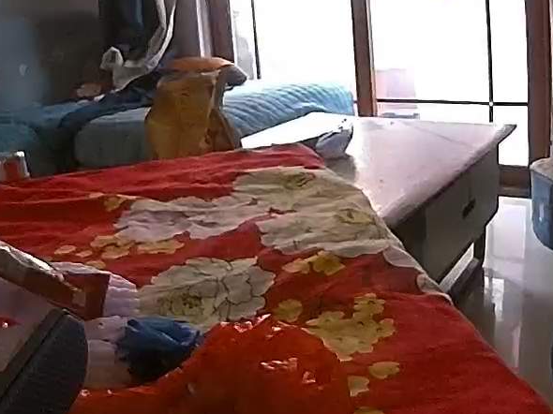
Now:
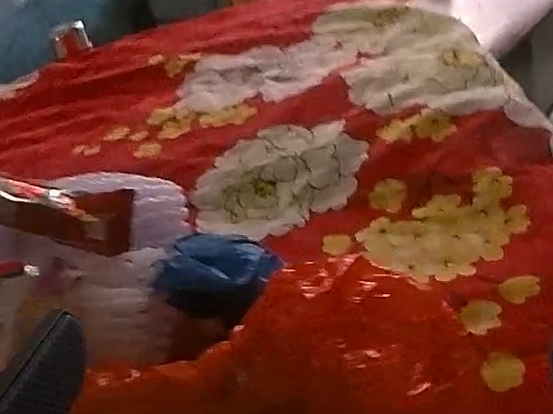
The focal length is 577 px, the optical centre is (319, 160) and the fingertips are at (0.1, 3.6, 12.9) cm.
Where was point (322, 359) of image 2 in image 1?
[248, 368]
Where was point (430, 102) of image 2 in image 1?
[326, 247]
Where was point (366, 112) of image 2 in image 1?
[275, 252]
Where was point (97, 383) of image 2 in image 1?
[81, 395]
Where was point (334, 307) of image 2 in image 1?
[258, 339]
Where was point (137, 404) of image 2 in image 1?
[111, 411]
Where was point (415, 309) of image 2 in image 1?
[305, 345]
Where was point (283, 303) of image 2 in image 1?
[222, 339]
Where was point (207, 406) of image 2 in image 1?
[164, 410]
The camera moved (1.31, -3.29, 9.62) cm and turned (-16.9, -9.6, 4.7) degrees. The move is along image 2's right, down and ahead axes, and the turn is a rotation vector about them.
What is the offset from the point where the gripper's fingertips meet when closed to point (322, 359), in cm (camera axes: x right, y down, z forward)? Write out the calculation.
Same point in image 1: (248, 368)
Lens distortion: large, but it mostly cancels out here
Corrected for the turn = (248, 368) rotated by (16.9, 9.6, -4.7) degrees = (356, 190)
Shift in y = 190 - 359 = -169 px
Pixels from centre = 190 - 160 = 30 px
Depth = (focal length * move down - pixels from centre * move ahead) / shift = (577 * (-3.29) - 30 * 9.62) / (-169) = (-1898.33 - 288.6) / (-169) = -2186.93 / (-169) = 12.9 cm
Right of the camera ~ 0.1 cm
Down from the camera ~ 4.7 cm
From the fingertips = (right, down, depth) - fingertips = (0.1, 4.7, 12.9) - (0.1, 3.6, 12.9) = (0.0, 1.1, 0.0) cm
If I closed now, would that point be between the fingertips? maybe
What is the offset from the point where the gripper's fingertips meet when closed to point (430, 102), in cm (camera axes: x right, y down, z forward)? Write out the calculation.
Same point in image 1: (326, 247)
Lens distortion: too large to triangulate
Estimated depth ~ 36.0 cm
Right of the camera = (x - centre x) * depth / focal length = (430 - 319) * 36.0 / 577 = 6.9 cm
Down from the camera = (y - centre y) * depth / focal length = (102 - 160) * 36.0 / 577 = -3.6 cm
From the fingertips = (right, down, depth) - fingertips = (6.9, -3.6, 36.0) - (0.1, 3.6, 12.9) = (6.8, -7.2, 23.1) cm
If I closed now, would that point be between the fingertips? no
